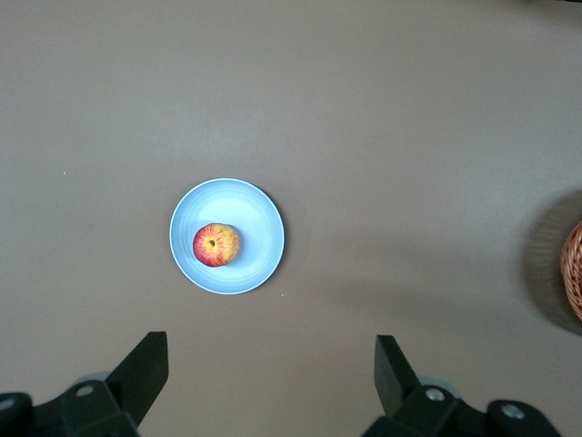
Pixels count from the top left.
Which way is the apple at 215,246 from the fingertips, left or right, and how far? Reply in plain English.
11.4 cm to the left, roughly.
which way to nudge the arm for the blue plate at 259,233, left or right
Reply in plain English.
Left, as far as I can tell.
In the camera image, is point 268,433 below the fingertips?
Yes.
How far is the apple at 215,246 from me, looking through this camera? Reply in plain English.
Its depth is about 55.8 cm.
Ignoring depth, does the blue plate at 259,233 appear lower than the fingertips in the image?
No.
